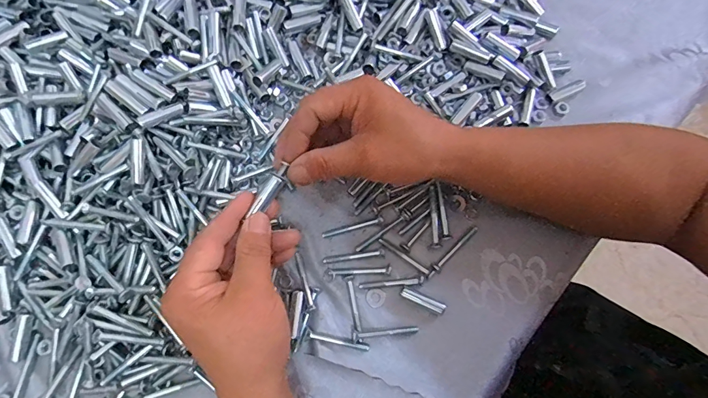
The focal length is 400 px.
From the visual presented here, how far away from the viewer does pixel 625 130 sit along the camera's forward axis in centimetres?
31.4

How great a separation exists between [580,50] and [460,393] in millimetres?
356

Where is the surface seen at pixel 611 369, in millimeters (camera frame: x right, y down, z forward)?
(300, 199, 463)

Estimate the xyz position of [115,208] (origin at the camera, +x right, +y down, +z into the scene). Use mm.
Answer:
(-207, 8, 345)

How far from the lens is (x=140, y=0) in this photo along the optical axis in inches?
15.02

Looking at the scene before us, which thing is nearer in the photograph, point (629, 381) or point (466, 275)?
point (466, 275)

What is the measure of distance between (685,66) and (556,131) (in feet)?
0.682

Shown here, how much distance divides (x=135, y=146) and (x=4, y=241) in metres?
0.145

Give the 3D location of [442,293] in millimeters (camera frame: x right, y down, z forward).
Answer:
(78, 83, 348)

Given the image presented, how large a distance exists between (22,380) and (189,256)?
216 mm

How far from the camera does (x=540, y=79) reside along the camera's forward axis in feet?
1.281

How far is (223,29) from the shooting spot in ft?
1.284

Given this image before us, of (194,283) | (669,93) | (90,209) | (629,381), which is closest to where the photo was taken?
(194,283)

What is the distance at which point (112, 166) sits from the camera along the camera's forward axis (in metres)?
0.350

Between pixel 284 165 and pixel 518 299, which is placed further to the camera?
pixel 518 299

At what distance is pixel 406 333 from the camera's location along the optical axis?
33.8cm

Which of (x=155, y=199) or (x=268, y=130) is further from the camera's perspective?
(x=268, y=130)

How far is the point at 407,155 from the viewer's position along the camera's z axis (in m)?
0.286

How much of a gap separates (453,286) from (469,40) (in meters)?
0.237

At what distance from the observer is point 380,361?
331mm

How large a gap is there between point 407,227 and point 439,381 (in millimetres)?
131

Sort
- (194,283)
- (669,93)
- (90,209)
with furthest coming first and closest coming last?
1. (669,93)
2. (90,209)
3. (194,283)

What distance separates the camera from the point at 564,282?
353mm
